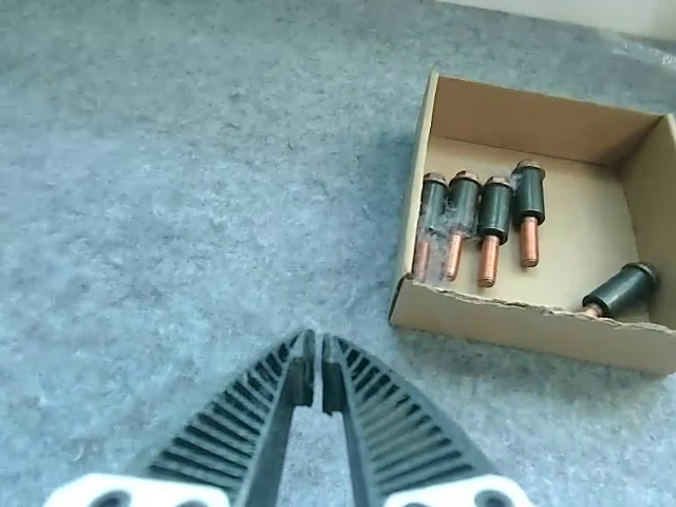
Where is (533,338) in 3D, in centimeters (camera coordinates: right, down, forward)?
(9.2, 4.2, 23.9)

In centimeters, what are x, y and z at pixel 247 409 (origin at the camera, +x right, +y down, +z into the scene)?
(-2.1, 3.1, 9.6)

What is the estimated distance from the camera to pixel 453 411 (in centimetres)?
23.3

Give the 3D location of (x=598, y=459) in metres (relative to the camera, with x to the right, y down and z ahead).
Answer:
(0.117, 0.097, 0.226)

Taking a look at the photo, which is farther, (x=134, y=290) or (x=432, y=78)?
(x=432, y=78)

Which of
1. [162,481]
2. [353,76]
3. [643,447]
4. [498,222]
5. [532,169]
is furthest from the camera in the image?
[353,76]

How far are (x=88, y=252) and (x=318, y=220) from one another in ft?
0.425

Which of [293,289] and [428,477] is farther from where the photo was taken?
[293,289]

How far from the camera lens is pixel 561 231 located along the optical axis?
298 millimetres

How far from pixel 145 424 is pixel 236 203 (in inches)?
5.24

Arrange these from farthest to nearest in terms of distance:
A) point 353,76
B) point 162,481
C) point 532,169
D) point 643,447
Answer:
point 353,76 > point 532,169 > point 643,447 > point 162,481

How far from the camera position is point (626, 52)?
1.368 feet

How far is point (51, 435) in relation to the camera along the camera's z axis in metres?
0.213

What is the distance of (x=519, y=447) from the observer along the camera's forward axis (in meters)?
0.226

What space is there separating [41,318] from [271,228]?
0.415 feet

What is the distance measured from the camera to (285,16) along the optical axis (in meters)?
0.404

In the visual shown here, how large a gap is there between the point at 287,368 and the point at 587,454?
0.607 feet

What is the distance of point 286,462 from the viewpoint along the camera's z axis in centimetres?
21.5

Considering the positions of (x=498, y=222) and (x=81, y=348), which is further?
(x=498, y=222)

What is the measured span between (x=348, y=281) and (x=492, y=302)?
0.278ft

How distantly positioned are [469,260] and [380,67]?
186mm

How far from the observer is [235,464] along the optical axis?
0.083 m

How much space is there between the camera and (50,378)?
0.743 feet
